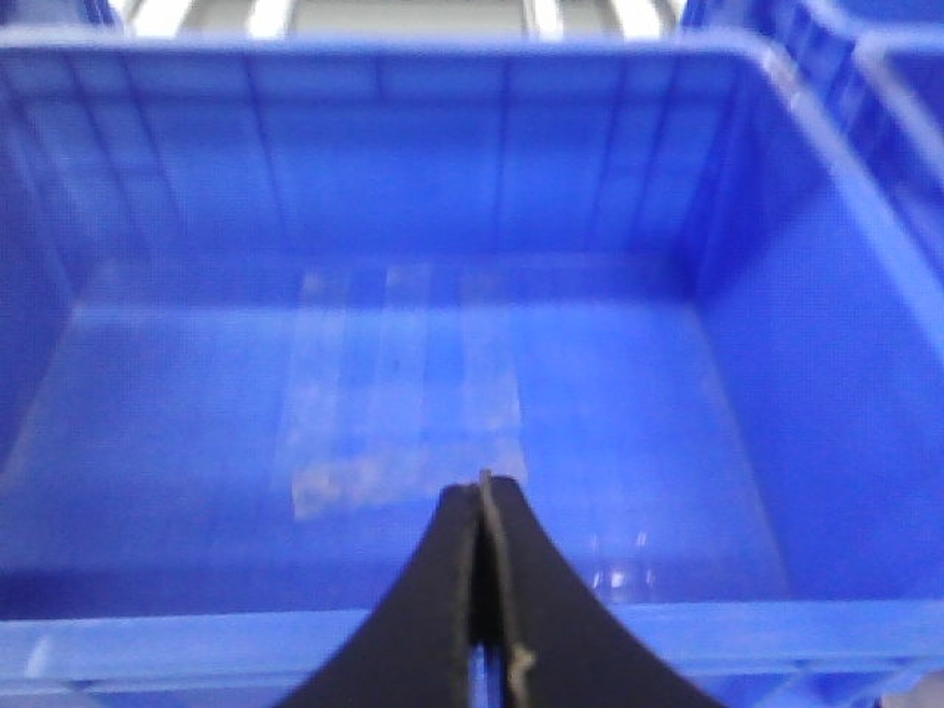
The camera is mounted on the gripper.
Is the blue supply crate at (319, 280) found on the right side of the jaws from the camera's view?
no
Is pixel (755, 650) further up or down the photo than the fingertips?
down
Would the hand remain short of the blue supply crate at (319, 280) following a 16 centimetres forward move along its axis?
yes
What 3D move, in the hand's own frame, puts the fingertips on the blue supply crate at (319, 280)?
left: 9.9 centimetres, then down: 5.9 centimetres, then forward: 35.8 centimetres
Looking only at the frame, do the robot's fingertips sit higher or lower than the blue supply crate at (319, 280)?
lower
